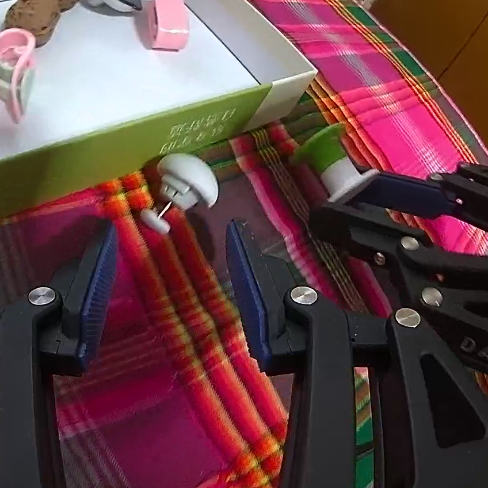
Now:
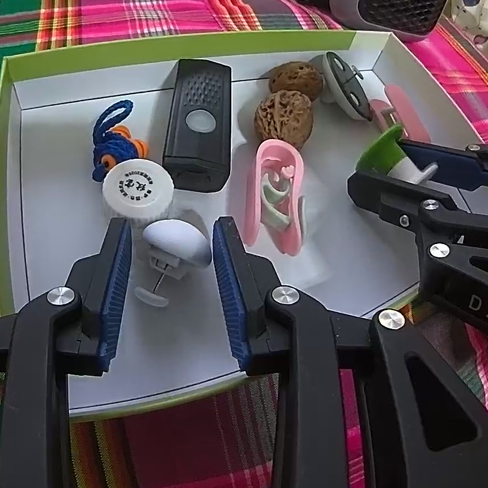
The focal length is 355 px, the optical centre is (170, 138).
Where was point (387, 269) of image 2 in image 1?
hidden
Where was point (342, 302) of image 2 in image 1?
hidden
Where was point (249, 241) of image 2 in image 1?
out of view
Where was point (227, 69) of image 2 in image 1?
out of view
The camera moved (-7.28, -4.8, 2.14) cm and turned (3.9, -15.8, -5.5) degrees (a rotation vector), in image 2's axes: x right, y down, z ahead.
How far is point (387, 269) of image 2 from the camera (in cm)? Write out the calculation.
Same point in image 1: hidden, so can't triangulate
Estimated depth: about 13.3 cm
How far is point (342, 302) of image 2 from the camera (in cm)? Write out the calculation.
Same point in image 1: hidden, so can't triangulate
Estimated depth: about 12.3 cm
